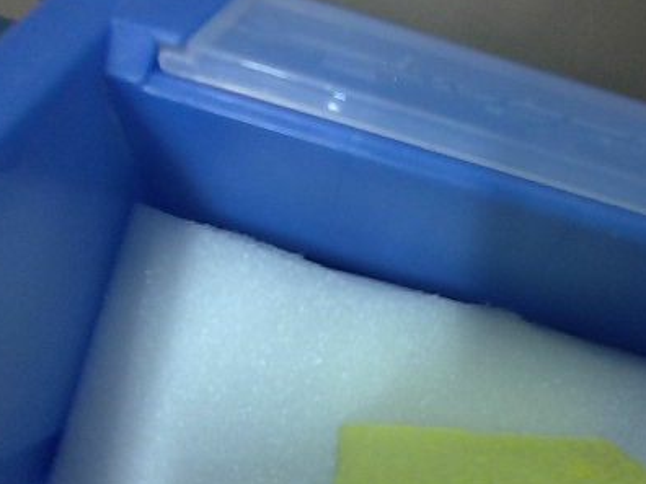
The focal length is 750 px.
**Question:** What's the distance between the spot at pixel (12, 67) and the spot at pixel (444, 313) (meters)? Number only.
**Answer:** 0.099

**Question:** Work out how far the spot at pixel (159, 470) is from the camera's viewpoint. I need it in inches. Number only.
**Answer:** 6.7

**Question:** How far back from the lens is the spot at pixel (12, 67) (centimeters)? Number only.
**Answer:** 12.7

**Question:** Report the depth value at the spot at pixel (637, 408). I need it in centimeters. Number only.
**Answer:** 16.8

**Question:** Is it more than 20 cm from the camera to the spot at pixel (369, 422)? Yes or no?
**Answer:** no

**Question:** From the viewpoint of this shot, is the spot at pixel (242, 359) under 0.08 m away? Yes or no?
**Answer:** no

